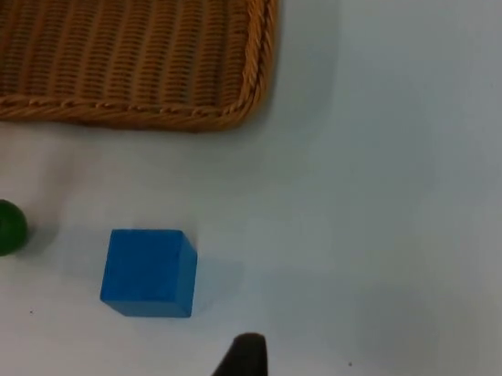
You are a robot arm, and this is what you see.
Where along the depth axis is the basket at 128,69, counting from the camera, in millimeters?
about 475 millimeters
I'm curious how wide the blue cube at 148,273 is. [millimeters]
about 65 millimeters
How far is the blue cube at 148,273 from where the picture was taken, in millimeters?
about 365 millimeters
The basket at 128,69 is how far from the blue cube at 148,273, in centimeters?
about 20.2 centimeters
